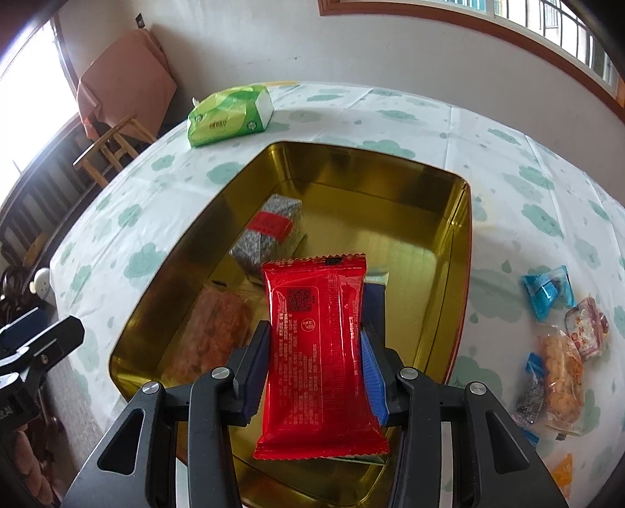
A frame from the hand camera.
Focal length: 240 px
When you look at this photo, can you tell me which of the two, the blue packet located at (374,303) or the red snack packet located at (318,352), is positioned farther away from the camera that took it?
A. the blue packet
B. the red snack packet
-> A. the blue packet
How far is the gold tin located at (430,203) from where the picture was taken?
A. 183 mm
B. 840 mm
C. 392 mm
D. 1799 mm
-> A. 183 mm
What's the camera depth reading for pixel (444,253)?
A. 318 mm
B. 50 mm
C. 93 mm
D. 172 mm
-> D. 172 mm
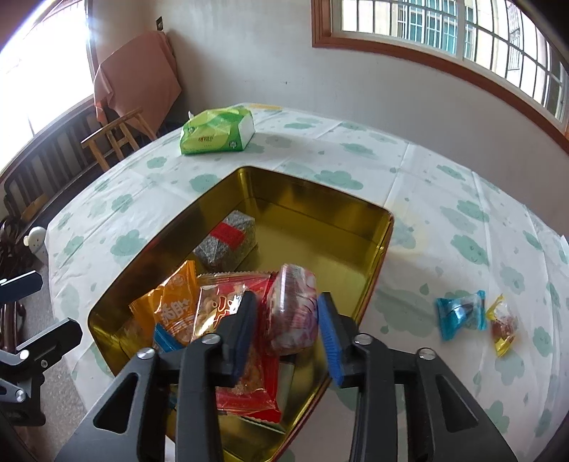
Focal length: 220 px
When you look at this photo, can you tell me which of the two, pixel (107,187) or the pink-wrapped snack located at (292,313), is positioned farther away from the camera that took it?
A. the pink-wrapped snack located at (292,313)
B. pixel (107,187)
-> B. pixel (107,187)
How far is pixel (277,315) from where the picture was taken?
A. 53 mm
B. 109 mm
-> B. 109 mm
What's the camera depth reading for pixel (238,410)?
A. 95 mm
B. 329 mm
C. 51 mm
D. 177 mm
-> A. 95 mm
